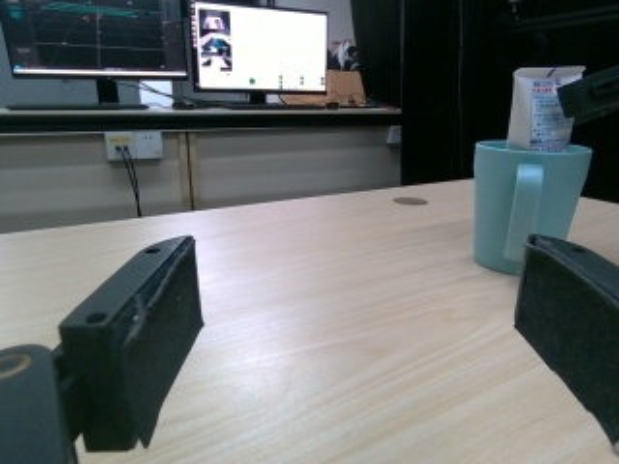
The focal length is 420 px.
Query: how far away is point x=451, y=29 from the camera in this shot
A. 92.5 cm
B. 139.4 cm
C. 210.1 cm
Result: B. 139.4 cm
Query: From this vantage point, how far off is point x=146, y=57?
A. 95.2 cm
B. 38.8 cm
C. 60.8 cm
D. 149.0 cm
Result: D. 149.0 cm
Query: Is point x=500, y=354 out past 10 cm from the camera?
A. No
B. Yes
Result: B. Yes
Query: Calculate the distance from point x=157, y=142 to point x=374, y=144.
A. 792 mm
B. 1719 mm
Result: A. 792 mm
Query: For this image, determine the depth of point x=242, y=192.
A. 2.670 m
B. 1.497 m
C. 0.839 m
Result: B. 1.497 m
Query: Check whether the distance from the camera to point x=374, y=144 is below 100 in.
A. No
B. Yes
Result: B. Yes
